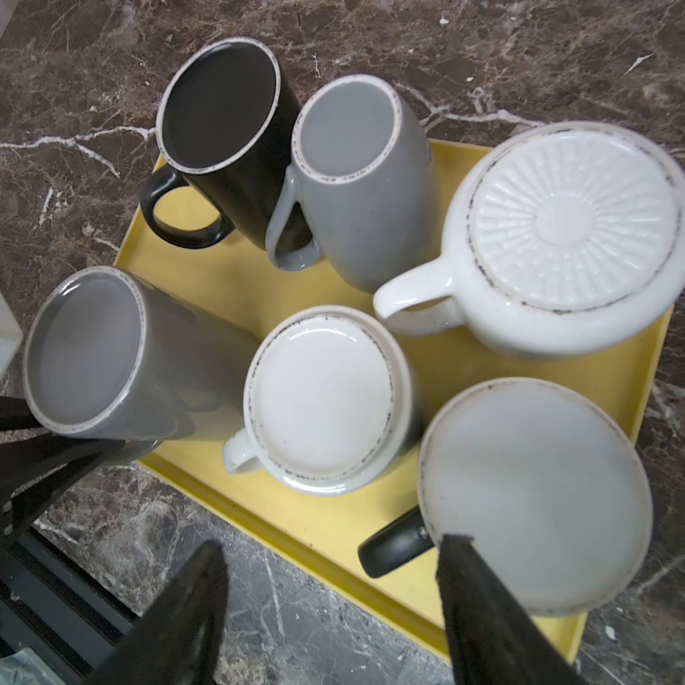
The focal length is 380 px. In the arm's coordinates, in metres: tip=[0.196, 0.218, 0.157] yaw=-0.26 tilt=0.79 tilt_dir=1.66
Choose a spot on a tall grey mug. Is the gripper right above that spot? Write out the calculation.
Tall grey mug: at (88, 350)
Where the gripper would land: (409, 493)
Gap right in the image ≈ -0.131 m
Gap up in the image ≈ 0.066 m
Image right, in the arm's axes = (cos(yaw), sin(yaw)) = (cos(-0.26), sin(-0.26)) = (0.966, -0.257)
Image up, in the arm's axes = (-sin(yaw), cos(yaw)) = (0.257, 0.966)
Move = gap right · image right + gap up · image up = -0.131 · (0.966, -0.257) + 0.066 · (0.257, 0.966) = (-0.110, 0.097) m
New position = tip + move = (0.196, 0.218) + (-0.110, 0.097) = (0.086, 0.315) m
Distance to move = √((-0.110)² + 0.097²) = 0.147 m
Lined up (within 0.02 m)? 0.147 ≥ 0.02, so no
